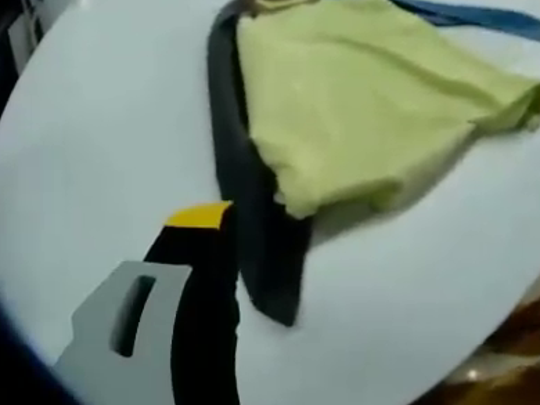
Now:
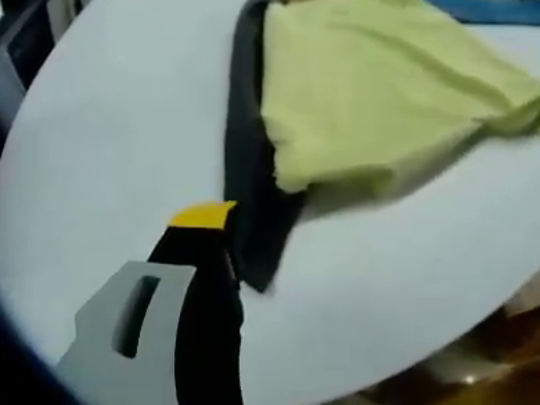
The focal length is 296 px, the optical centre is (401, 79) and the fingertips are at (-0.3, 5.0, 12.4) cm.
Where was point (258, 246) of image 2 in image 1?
[276, 282]
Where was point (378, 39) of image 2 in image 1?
[357, 48]
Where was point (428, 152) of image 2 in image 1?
[431, 159]
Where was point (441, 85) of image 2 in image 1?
[427, 90]
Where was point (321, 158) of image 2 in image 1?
[324, 177]
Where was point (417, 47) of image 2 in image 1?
[397, 54]
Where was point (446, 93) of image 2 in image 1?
[434, 98]
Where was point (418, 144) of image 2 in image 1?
[419, 152]
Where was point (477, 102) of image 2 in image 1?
[466, 105]
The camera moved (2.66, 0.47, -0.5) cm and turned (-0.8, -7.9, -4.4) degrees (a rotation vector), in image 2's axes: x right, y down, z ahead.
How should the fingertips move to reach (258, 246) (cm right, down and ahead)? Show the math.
In image 1: (276, 282)
Lens distortion: large, but it has little effect on this depth
Corrected for the turn = (276, 282) rotated by (0.8, 7.9, 4.4) degrees = (309, 258)
Parallax in x = 309 - 258 = 51 px
Pixels from centre = 309 - 401 = -92 px
Depth = (focal length · move right - pixels from centre · move ahead) / parallax = (296 · 2.66 - (-92) · (-0.5)) / 51 = (787.36 - 46) / 51 = 741.36 / 51 = 14.5 cm
Right of the camera ≈ -8.8 cm
Down from the camera ≈ 10.4 cm
Offset = (right, down, depth) - fingertips = (-8.8, 10.4, 14.5) - (-0.3, 5.0, 12.4) = (-8.5, 5.4, 2.1) cm
Between the fingers? no
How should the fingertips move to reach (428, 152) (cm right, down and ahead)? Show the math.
In image 1: (431, 159)
Lens distortion: small
Corrected for the turn = (431, 159) rotated by (0.8, 7.9, 4.4) degrees = (467, 160)
Parallax in x = 467 - 428 = 39 px
Pixels from centre = 467 - 401 = 66 px
Depth = (focal length · move right - pixels from centre · move ahead) / parallax = (296 · 2.66 - 66 · (-0.5)) / 39 = (787.36 - (-33)) / 39 = 820.36 / 39 = 21.0 cm
Right of the camera = (x - centre x) · depth / focal length = (428 - 401) · 21.0 / 296 = 1.9 cm
Down from the camera = (y - centre y) · depth / focal length = (152 - 79) · 21.0 / 296 = 5.2 cm
Offset = (right, down, depth) - fingertips = (1.9, 5.2, 21.0) - (-0.3, 5.0, 12.4) = (2.2, 0.2, 8.6) cm
Between the fingers? no
